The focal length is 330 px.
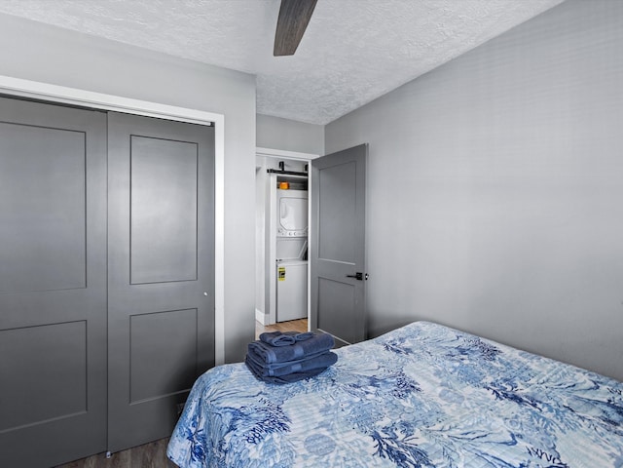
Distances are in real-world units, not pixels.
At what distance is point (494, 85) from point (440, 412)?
192cm

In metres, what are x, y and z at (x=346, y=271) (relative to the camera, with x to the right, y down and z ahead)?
(0.33, 0.36, 3.20)

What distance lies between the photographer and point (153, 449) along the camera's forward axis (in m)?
2.15

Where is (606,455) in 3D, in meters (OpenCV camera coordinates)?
(0.91, 0.68, 1.03)

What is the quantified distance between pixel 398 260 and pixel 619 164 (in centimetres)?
155

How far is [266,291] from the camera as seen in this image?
4793mm

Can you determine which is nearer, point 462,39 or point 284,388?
point 284,388

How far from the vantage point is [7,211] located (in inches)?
73.2

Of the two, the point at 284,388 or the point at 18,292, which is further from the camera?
the point at 18,292

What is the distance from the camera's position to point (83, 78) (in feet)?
6.73

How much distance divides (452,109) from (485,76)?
29cm

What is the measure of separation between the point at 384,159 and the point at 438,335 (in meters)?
1.60

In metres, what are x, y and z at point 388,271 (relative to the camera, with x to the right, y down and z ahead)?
(0.68, 0.33, 2.92)

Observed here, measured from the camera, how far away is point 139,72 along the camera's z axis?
221cm

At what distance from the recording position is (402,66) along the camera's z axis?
96.0 inches

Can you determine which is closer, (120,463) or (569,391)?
(569,391)

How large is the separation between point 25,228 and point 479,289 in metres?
2.77

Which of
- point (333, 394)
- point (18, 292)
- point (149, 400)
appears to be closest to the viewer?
point (333, 394)

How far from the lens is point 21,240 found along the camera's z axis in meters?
1.90

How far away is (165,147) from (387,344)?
6.37 ft

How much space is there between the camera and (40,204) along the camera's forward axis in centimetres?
194

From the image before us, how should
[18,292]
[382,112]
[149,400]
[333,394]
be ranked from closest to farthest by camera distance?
[333,394] → [18,292] → [149,400] → [382,112]

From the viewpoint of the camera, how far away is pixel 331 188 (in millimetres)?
3443
